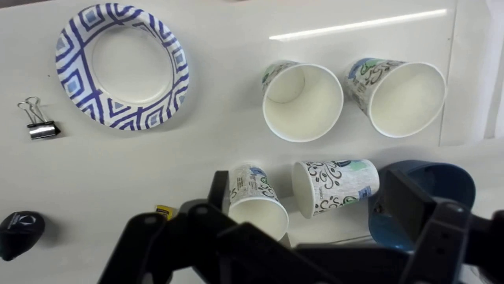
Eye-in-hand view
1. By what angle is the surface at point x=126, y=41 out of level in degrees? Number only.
1
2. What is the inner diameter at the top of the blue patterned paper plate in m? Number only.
0.138
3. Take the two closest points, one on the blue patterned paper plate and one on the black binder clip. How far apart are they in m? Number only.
0.061
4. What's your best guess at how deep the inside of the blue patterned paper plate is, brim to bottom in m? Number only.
0.036
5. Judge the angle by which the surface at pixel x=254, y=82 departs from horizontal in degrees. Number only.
0
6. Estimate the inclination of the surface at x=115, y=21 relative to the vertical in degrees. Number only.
23
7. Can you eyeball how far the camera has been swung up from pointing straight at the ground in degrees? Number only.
26
